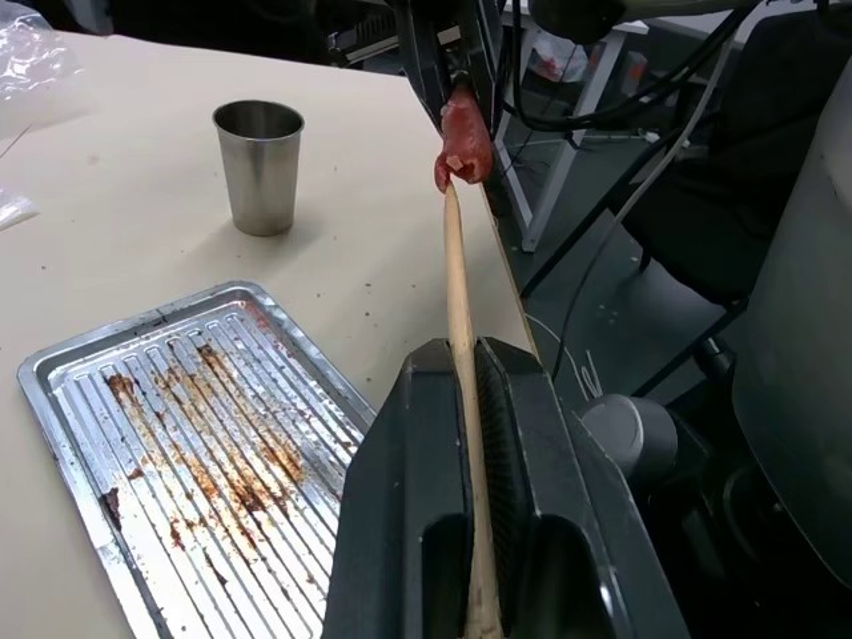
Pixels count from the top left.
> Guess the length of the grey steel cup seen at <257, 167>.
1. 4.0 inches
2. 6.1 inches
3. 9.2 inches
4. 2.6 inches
1
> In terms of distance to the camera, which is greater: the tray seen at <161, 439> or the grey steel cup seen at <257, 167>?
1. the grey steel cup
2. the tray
1
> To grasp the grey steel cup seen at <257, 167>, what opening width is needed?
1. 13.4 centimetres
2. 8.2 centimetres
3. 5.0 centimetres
3
